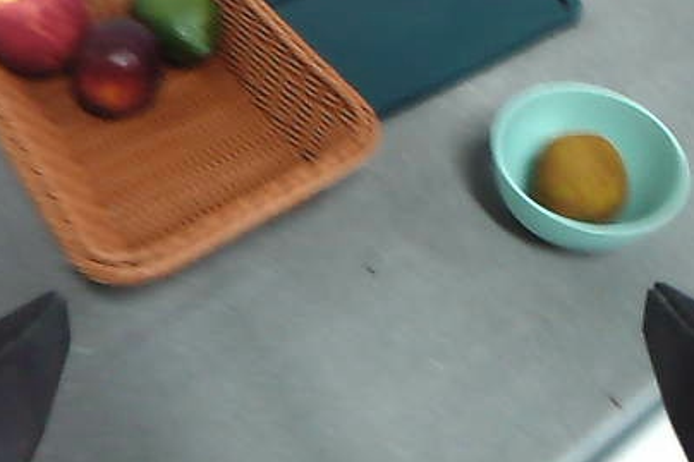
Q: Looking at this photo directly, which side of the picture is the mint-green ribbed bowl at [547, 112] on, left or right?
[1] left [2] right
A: 2
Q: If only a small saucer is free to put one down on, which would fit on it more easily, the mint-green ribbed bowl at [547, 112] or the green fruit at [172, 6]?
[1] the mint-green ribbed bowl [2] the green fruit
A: 2
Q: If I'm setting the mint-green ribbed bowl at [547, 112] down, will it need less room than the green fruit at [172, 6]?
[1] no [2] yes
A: 1
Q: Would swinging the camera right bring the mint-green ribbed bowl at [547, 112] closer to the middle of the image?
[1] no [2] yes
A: 2
